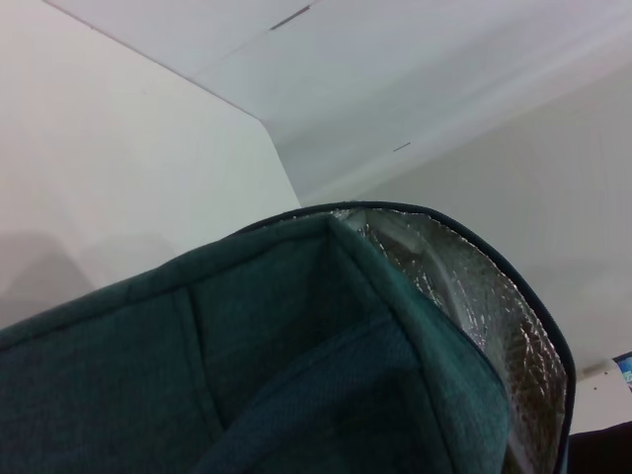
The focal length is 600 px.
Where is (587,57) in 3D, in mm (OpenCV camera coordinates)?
(523, -345, 1148)

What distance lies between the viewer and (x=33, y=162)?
1.139 ft

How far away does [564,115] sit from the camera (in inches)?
56.09

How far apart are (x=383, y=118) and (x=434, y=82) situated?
0.356 ft

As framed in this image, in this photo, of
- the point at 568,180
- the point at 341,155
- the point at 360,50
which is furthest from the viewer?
the point at 568,180

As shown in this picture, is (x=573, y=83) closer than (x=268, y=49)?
No

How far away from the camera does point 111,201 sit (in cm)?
40.4

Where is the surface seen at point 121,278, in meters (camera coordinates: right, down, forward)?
(-0.117, 0.024, 0.376)

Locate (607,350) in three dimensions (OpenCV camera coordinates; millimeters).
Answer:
(718, 266, 1466)

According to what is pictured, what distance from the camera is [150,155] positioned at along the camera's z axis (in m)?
0.486

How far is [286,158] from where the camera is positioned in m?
1.031

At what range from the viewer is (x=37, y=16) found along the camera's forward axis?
41.8 cm

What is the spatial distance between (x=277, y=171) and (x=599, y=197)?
0.950 metres

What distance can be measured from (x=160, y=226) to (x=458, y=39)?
531 millimetres

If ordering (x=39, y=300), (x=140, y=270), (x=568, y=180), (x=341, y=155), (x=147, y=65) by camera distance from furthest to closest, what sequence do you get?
(x=568, y=180) > (x=341, y=155) > (x=147, y=65) > (x=140, y=270) > (x=39, y=300)

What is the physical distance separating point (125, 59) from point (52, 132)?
0.168 metres

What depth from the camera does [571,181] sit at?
4.708ft

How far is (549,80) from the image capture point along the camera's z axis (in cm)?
120.2

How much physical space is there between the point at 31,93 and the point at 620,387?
150.4 centimetres

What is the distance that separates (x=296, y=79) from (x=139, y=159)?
32.0 centimetres

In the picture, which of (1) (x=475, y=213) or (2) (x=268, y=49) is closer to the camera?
(2) (x=268, y=49)

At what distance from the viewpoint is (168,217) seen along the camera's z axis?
467 mm
